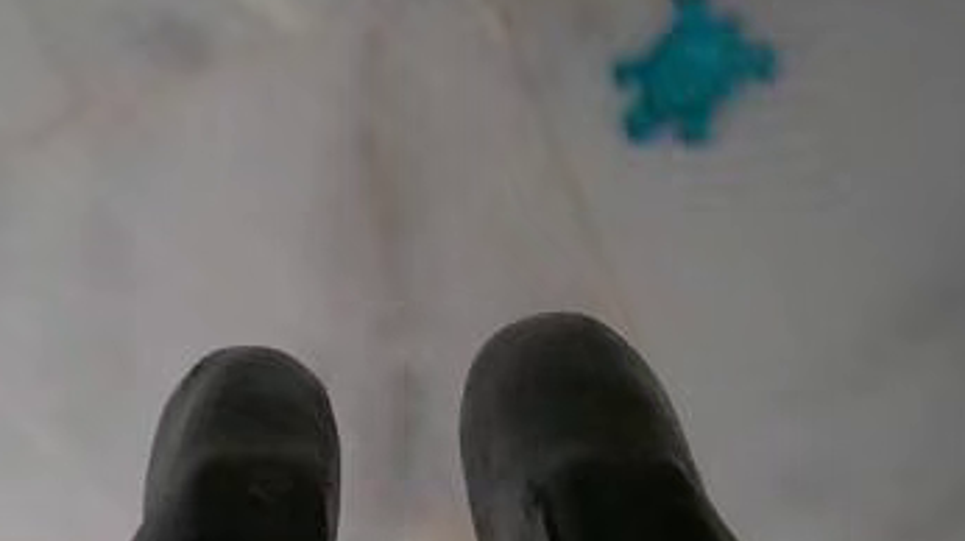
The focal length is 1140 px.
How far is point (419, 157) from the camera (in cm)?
67.5
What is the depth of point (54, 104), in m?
0.701
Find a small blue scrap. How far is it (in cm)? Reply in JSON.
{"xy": [695, 68], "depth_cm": 66.2}
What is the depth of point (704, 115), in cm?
66.1
